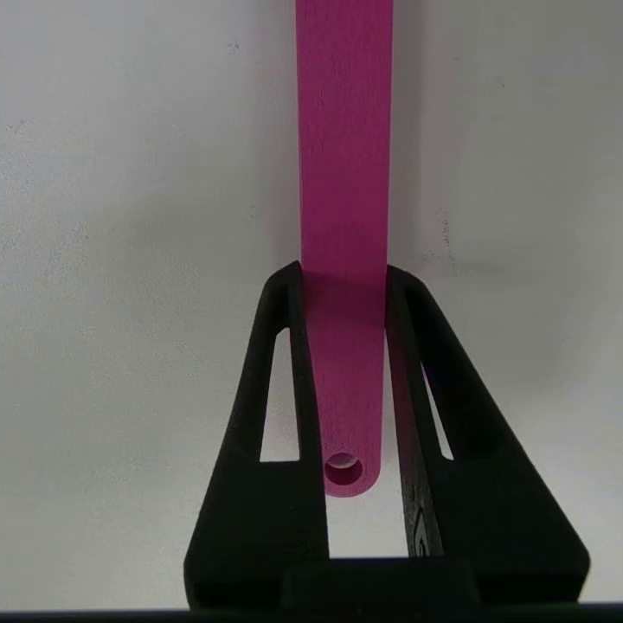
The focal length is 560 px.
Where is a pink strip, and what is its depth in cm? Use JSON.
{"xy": [343, 27], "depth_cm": 9.5}
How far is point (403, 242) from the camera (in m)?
0.125
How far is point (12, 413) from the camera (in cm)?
13.6
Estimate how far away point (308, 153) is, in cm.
10.3
